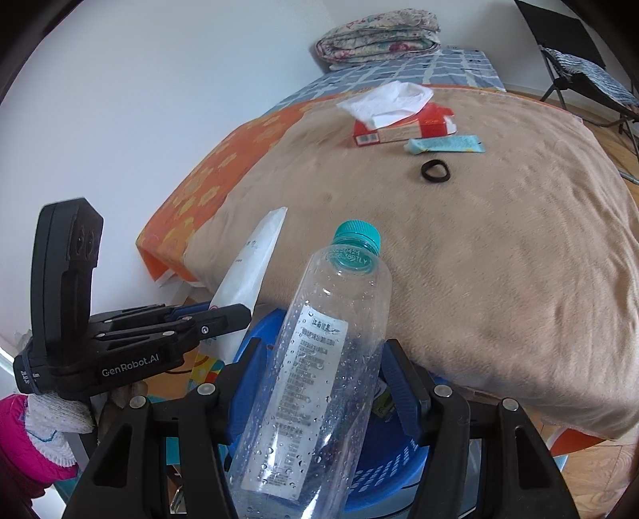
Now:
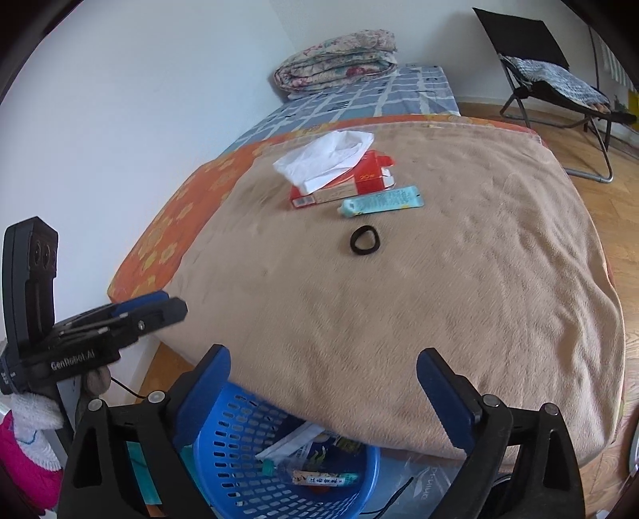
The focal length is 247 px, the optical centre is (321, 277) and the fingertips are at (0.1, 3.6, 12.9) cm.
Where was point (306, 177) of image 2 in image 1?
[374, 113]
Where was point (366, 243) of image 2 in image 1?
[436, 173]
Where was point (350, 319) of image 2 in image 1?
[428, 236]
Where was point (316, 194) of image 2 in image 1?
[381, 132]
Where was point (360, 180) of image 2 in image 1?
[424, 123]
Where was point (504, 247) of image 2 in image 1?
[561, 195]
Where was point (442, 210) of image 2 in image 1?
[503, 157]
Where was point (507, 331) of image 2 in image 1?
[574, 263]
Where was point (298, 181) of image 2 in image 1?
[364, 117]
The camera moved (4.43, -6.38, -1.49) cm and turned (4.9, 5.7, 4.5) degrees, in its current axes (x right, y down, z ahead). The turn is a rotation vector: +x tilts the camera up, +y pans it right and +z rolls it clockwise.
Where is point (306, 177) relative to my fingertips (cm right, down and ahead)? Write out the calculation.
Same point in image 1: (374, 113)
Lens distortion: too large to triangulate
Depth ≈ 31.4 cm
Right of the camera ≈ -2.0 cm
Down from the camera ≈ -13.5 cm
Offset = (right, down, depth) − fingertips = (-2.0, -13.5, 31.4) − (0.1, 3.6, 12.9) = (-2.1, -17.1, 18.5) cm
Between the fingers? no
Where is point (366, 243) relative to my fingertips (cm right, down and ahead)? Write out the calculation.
Same point in image 1: (436, 173)
Lens distortion: too large to triangulate
Depth ≈ 27.2 cm
Right of the camera = (x − centre x) × depth ÷ focal length = (366 − 321) × 27.2 ÷ 247 = 5.0 cm
Down from the camera = (y − centre y) × depth ÷ focal length = (243 − 277) × 27.2 ÷ 247 = -3.7 cm
Offset = (right, down, depth) − fingertips = (5.0, -3.7, 27.2) − (0.1, 3.6, 12.9) = (4.9, -7.3, 14.3) cm
Between the fingers? no
